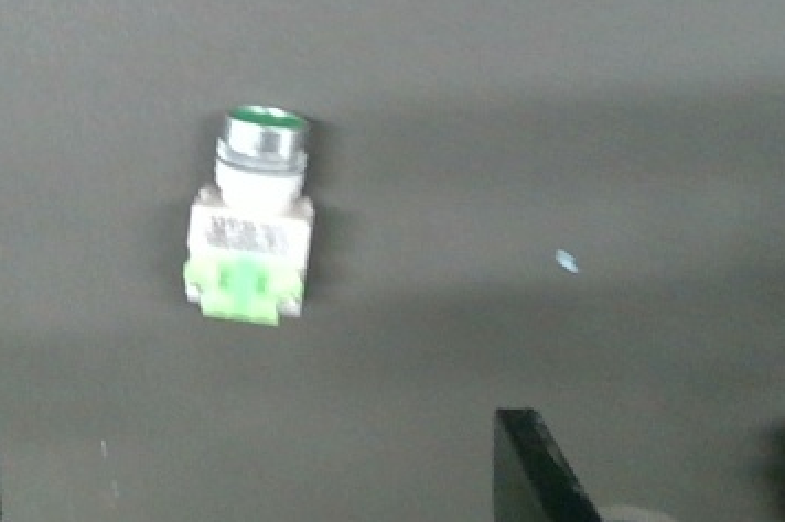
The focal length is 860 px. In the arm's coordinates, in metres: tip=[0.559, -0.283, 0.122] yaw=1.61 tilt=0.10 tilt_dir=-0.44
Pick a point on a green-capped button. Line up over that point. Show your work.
Green-capped button: pixel (248, 225)
Spot straight below the gripper: (283, 288)
Gap right in the picture ≈ -0.011 m
Gap up in the picture ≈ 0.020 m
Picture right, in the arm's axes = (cos(yaw), sin(yaw)) = (cos(1.61), sin(1.61)) = (-0.039, 0.999)
Picture up, in the arm's axes = (-sin(yaw), cos(yaw)) = (-0.999, -0.039)
Move = gap right * picture right + gap up * picture up = -0.011 * (-0.039, 0.999) + 0.020 * (-0.999, -0.039) = (-0.020, -0.012) m
New position = tip + move = (0.559, -0.283) + (-0.020, -0.012) = (0.539, -0.295) m
Length of the move = sqrt((-0.020)^2 + (-0.012)^2) = 0.023 m
Lined up before moving (within 0.02 m)? 0.023 >= 0.02, so no
